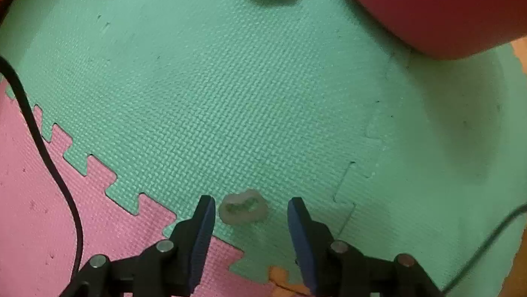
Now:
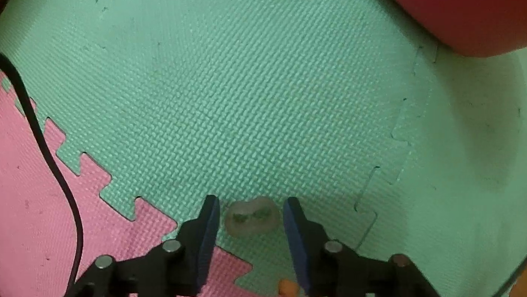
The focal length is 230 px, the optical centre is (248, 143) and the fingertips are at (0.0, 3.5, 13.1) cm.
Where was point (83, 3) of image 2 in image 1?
[86, 17]
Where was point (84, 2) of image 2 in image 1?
[87, 16]
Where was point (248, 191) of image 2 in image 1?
[239, 184]
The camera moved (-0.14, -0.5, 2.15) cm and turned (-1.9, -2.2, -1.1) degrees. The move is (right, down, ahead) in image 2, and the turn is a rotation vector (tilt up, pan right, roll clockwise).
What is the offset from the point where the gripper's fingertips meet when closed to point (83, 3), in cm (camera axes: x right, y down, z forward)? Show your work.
In image 1: (86, 17)
Lens distortion: too large to triangulate
Depth ≈ 13.6 cm
Right of the camera ≈ -14.8 cm
Down from the camera ≈ -12.5 cm
From the fingertips = (right, down, depth) − fingertips = (-14.8, -12.5, 13.6) − (0.0, 3.5, 13.1) = (-14.8, -16.0, 0.5) cm
Is that point where the fingertips would close? no
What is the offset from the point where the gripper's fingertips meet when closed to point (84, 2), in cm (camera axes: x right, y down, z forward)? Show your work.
In image 1: (87, 16)
Lens distortion: too large to triangulate
Depth ≈ 13.6 cm
Right of the camera ≈ -14.8 cm
Down from the camera ≈ -12.6 cm
From the fingertips = (right, down, depth) − fingertips = (-14.8, -12.6, 13.6) − (0.0, 3.5, 13.1) = (-14.8, -16.1, 0.5) cm
Is that point where the fingertips would close? no
